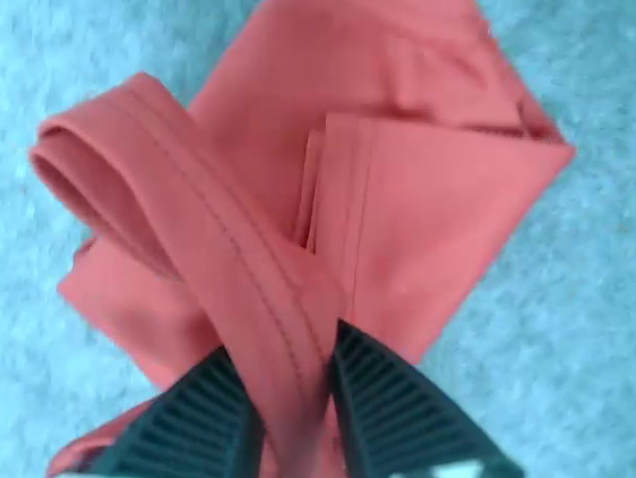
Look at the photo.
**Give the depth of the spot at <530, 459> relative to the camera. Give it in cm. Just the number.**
21.9

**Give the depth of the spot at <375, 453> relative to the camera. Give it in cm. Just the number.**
8.5

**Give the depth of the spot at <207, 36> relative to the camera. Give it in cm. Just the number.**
20.6

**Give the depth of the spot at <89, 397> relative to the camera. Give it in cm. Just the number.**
23.0

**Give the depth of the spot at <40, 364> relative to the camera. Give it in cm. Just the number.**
23.0

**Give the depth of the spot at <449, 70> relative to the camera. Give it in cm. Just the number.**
17.6

